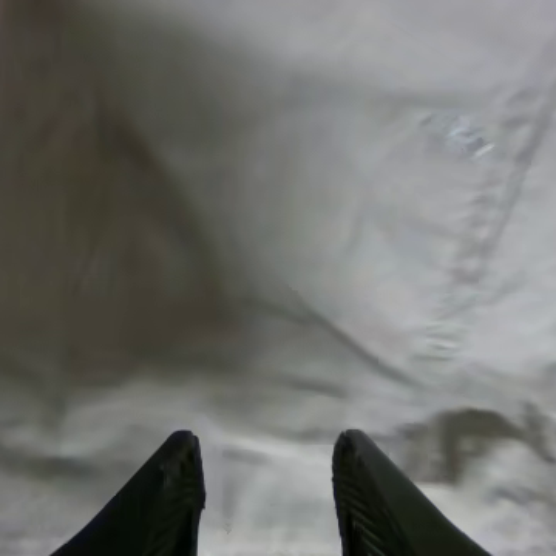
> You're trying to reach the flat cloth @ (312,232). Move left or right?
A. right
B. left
A
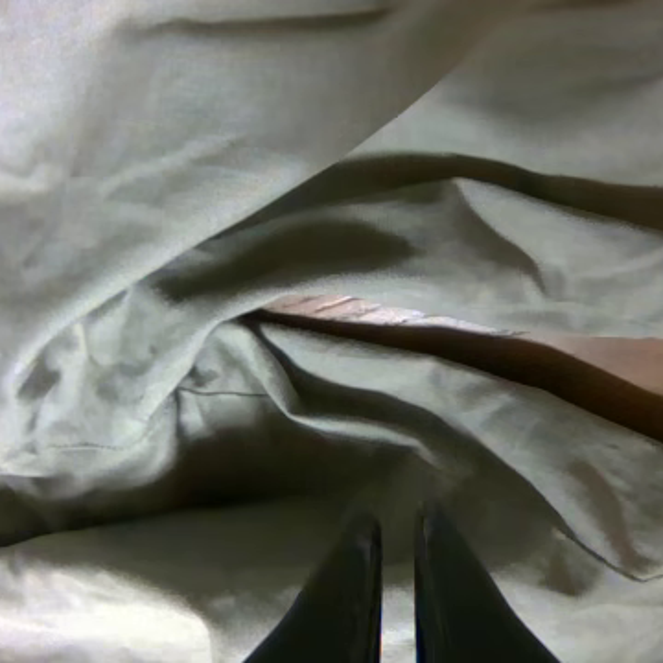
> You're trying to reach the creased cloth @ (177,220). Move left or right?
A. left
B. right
A
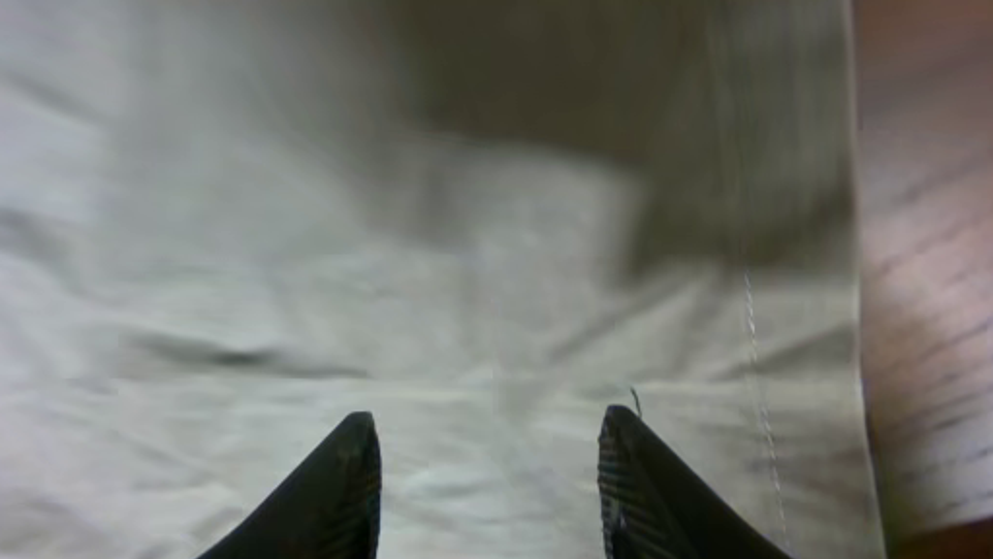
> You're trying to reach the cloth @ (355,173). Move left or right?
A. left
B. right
A
